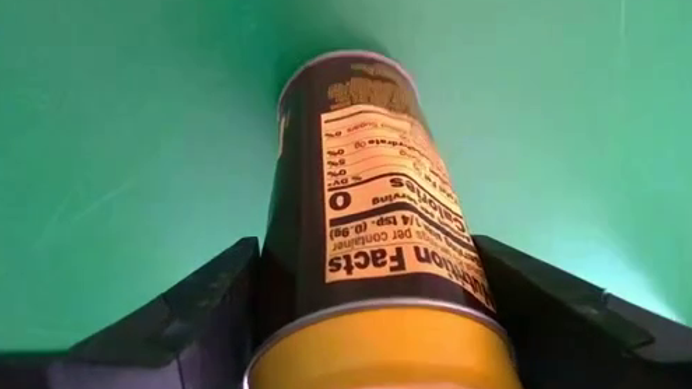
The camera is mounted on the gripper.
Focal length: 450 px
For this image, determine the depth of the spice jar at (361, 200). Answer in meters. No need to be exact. 0.09 meters or so.
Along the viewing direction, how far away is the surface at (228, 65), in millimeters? Somewhere near 140 millimeters.
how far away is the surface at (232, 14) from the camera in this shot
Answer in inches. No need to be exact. I'd say 5 inches.
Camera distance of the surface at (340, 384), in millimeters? Somewhere near 62 millimeters.
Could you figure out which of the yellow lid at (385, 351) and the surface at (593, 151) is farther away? That's the surface at (593, 151).
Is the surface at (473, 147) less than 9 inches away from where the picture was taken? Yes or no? yes
